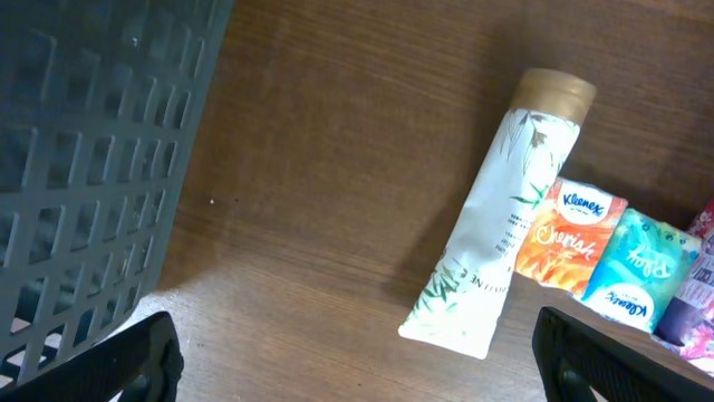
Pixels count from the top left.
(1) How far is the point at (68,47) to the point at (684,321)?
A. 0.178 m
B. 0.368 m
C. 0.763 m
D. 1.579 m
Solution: B. 0.368 m
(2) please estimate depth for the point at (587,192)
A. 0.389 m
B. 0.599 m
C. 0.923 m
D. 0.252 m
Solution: D. 0.252 m
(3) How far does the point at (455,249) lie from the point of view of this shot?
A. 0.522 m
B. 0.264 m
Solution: B. 0.264 m
